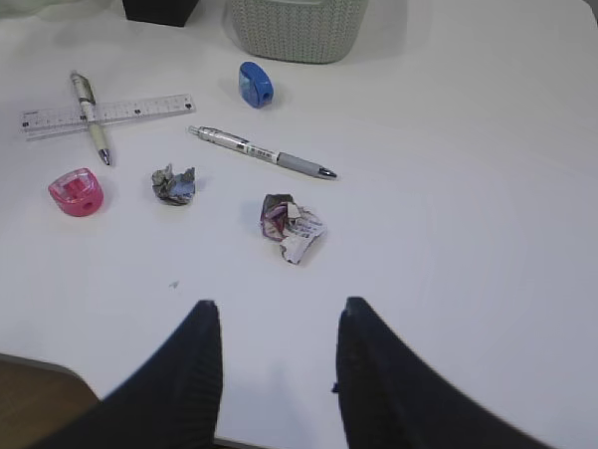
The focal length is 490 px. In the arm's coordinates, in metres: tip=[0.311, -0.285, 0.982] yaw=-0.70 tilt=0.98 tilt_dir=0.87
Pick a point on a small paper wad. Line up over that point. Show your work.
Small paper wad: at (290, 224)
Where the gripper would land: (272, 434)
Gap right in the image ≈ 0.014 m
Gap up in the image ≈ 0.152 m
Image right, in the arm's axes = (cos(yaw), sin(yaw)) = (cos(-0.70), sin(-0.70)) = (0.765, -0.644)
Image up, in the arm's axes = (-sin(yaw), cos(yaw)) = (0.644, 0.765)
Move = gap right * image right + gap up * image up = 0.014 * (0.765, -0.644) + 0.152 * (0.644, 0.765) = (0.109, 0.107) m
New position = tip + move = (0.311, -0.285) + (0.109, 0.107) = (0.420, -0.178) m
Distance to move = sqrt(0.109^2 + 0.107^2) = 0.153 m
Lined up before the move (within 0.02 m)? 0.153 >= 0.02, so no
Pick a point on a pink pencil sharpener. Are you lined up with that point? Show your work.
Pink pencil sharpener: at (77, 191)
Where the gripper would land: (272, 434)
Gap right in the image ≈ -0.162 m
Gap up in the image ≈ 0.188 m
Image right, in the arm's axes = (cos(yaw), sin(yaw)) = (cos(-0.70), sin(-0.70)) = (0.765, -0.644)
Image up, in the arm's axes = (-sin(yaw), cos(yaw)) = (0.644, 0.765)
Move = gap right * image right + gap up * image up = -0.162 * (0.765, -0.644) + 0.188 * (0.644, 0.765) = (-0.003, 0.248) m
New position = tip + move = (0.311, -0.285) + (-0.003, 0.248) = (0.308, -0.037) m
Distance to move = sqrt((-0.003)^2 + 0.248^2) = 0.248 m
Lined up (within 0.02 m)? 0.248 >= 0.02, so no
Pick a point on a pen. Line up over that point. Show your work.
Pen: at (212, 134)
Where the gripper would land: (272, 434)
Gap right in the image ≈ -0.056 m
Gap up in the image ≈ 0.260 m
Image right, in the arm's axes = (cos(yaw), sin(yaw)) = (cos(-0.70), sin(-0.70)) = (0.765, -0.644)
Image up, in the arm's axes = (-sin(yaw), cos(yaw)) = (0.644, 0.765)
Move = gap right * image right + gap up * image up = -0.056 * (0.765, -0.644) + 0.260 * (0.644, 0.765) = (0.125, 0.235) m
New position = tip + move = (0.311, -0.285) + (0.125, 0.235) = (0.436, -0.050) m
Distance to move = sqrt(0.125^2 + 0.235^2) = 0.266 m
Lined up before the move (within 0.02 m)? 0.266 >= 0.02, so no
